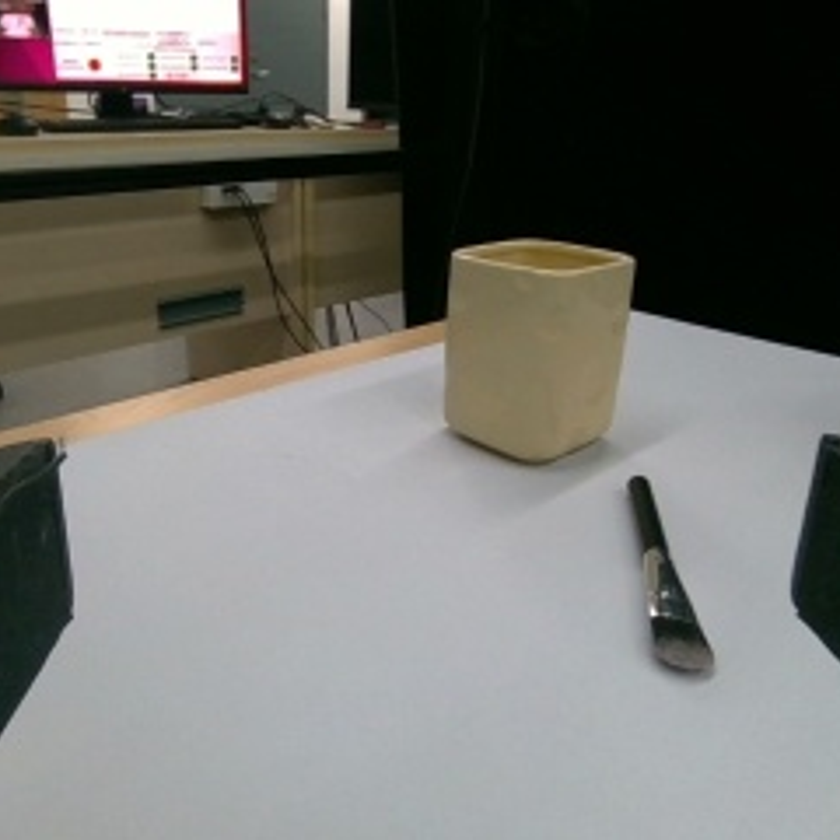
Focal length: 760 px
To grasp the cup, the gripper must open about 0.097 m.
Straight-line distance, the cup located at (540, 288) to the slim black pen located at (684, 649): 0.186 m.
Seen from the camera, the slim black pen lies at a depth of 0.271 m.
